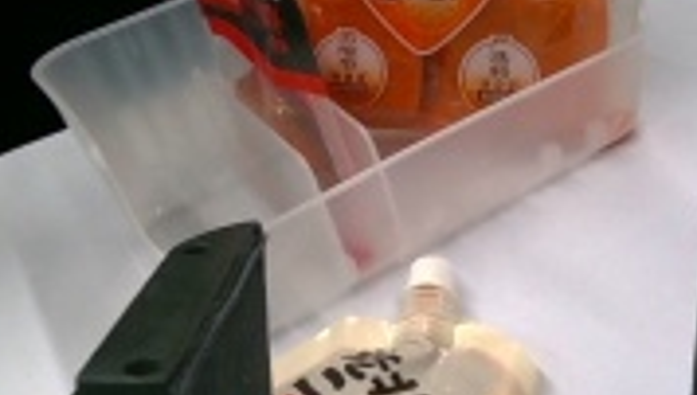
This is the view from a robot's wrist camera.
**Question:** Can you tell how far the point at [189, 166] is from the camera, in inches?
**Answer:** 16.4 in

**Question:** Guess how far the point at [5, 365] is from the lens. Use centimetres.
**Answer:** 35.3 cm

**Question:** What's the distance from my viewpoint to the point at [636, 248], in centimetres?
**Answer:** 31.2 cm

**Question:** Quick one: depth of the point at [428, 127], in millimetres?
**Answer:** 386 mm

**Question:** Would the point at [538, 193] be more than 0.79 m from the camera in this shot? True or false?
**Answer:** false

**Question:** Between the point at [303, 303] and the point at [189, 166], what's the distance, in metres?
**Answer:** 0.126 m

